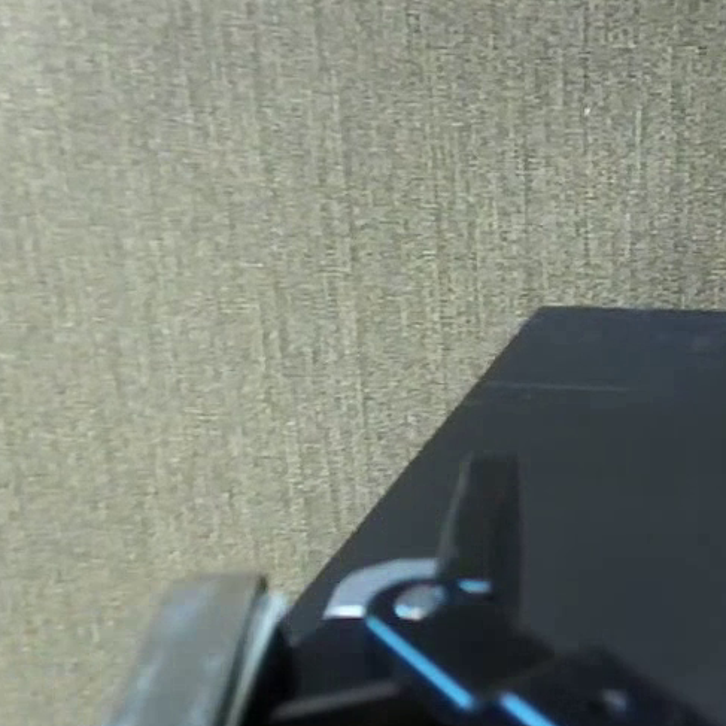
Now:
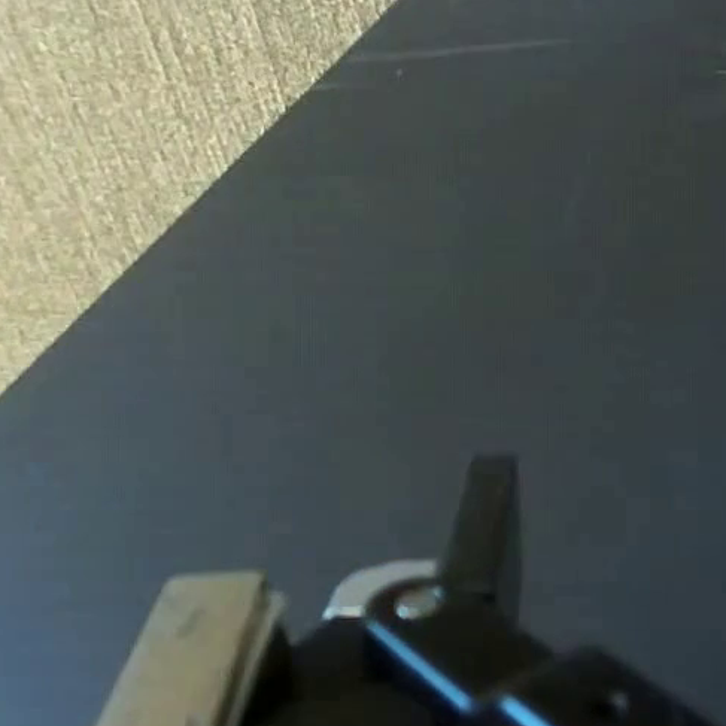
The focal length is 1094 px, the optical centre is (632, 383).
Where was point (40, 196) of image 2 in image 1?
[121, 452]
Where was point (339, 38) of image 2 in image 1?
[422, 354]
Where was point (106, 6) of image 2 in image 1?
[231, 306]
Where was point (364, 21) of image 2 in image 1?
[447, 345]
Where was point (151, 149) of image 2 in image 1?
[234, 424]
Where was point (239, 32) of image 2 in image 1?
[339, 339]
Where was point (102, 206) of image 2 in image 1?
[174, 467]
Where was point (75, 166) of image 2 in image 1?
[161, 430]
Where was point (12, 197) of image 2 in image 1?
[94, 450]
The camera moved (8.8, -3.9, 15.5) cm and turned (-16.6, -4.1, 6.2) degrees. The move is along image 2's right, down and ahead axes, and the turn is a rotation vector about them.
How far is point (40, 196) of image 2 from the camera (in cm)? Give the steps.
In image 1: (121, 452)
Lens distortion: small
Corrected for the turn = (121, 452) rotated by (16.6, 4.1, -6.2) degrees = (199, 185)
Disparity in x = 199 - 40 = 159 px
Pixels from centre = 199 - 632 = -433 px
Depth = (focal length · move right - pixels from centre · move ahead) / disparity = (1094 · 8.8 - (-433) · 15.5) / 159 = (9627.2 - (-6711.5)) / 159 = 16338.7 / 159 = 102.8 cm
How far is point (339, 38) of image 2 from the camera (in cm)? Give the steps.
In image 1: (422, 354)
Lens distortion: small
Corrected for the turn = (422, 354) rotated by (16.6, 4.1, -6.2) degrees = (475, 48)
Disparity in x = 475 - 339 = 136 px
Pixels from centre = 475 - 632 = -157 px
Depth = (focal length · move right - pixels from centre · move ahead) / disparity = (1094 · 8.8 - (-157) · 15.5) / 136 = (9627.2 - (-2433.5)) / 136 = 12060.7 / 136 = 88.7 cm
